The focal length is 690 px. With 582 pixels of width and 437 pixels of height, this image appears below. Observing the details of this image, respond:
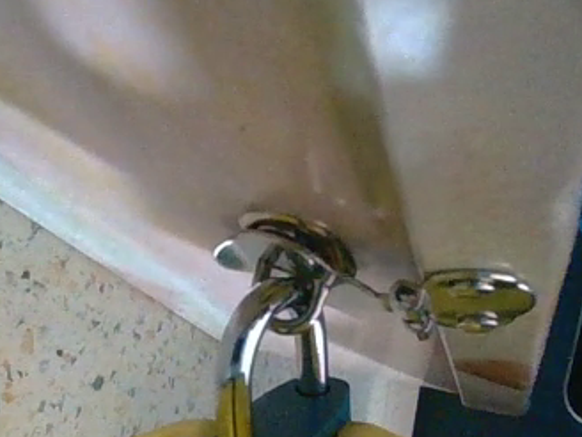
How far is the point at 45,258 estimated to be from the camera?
0.125m

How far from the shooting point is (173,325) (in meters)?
0.176

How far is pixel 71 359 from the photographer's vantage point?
0.137 metres

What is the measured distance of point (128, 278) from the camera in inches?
5.92

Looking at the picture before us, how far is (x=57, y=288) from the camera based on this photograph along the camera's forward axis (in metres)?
0.129

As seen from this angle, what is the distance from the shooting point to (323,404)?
88 millimetres

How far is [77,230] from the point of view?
5.09 inches

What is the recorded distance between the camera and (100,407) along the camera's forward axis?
0.149 meters

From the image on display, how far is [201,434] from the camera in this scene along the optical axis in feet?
0.278
